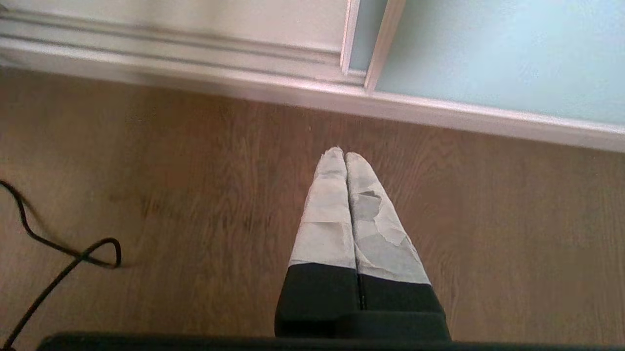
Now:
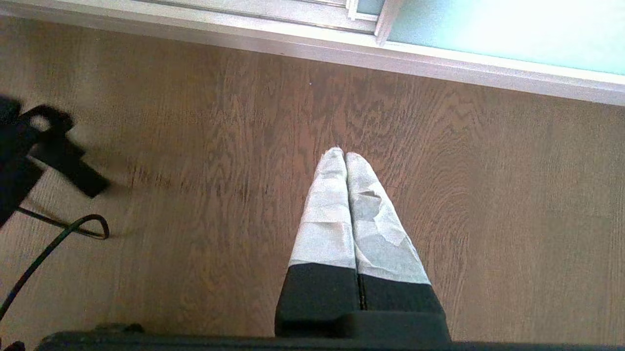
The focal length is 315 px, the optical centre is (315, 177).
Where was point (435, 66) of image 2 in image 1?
[417, 112]
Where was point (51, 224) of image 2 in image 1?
[64, 253]
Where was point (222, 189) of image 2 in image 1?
[228, 221]
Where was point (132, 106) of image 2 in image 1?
[150, 146]
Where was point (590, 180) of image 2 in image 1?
[564, 212]
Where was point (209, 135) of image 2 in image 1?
[218, 172]
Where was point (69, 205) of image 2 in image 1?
[84, 236]
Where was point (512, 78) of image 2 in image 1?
[484, 122]
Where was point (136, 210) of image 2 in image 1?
[147, 241]
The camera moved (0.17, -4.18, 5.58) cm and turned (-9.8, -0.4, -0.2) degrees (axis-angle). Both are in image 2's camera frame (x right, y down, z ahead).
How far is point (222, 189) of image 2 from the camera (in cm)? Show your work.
In image 1: (228, 221)
Lens distortion: small
With the camera's turn undone = (228, 221) rotated by (9.8, 0.4, 0.2) degrees = (231, 167)
Disparity in y = 167 - 189 = -22 px
Pixels from centre = 167 - 177 = -10 px
Depth = (focal length × move down - pixels from centre × move ahead) / disparity = (315 × (-4.18) - (-10) × 5.58) / (-22) = (-1316.7 - (-55.8)) / (-22) = -1260.9 / (-22) = 57.3 cm
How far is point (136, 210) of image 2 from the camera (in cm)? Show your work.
In image 1: (147, 241)
Lens distortion: small
With the camera's turn undone = (147, 241) rotated by (9.8, 0.4, 0.2) degrees = (153, 186)
Disparity in y = 186 - 210 = -24 px
Pixels from centre = 186 - 177 = 9 px
Depth = (focal length × move down - pixels from centre × move ahead) / disparity = (315 × (-4.18) - 9 × 5.58) / (-24) = (-1316.7 - 50.22) / (-24) = -1366.92 / (-24) = 57.0 cm
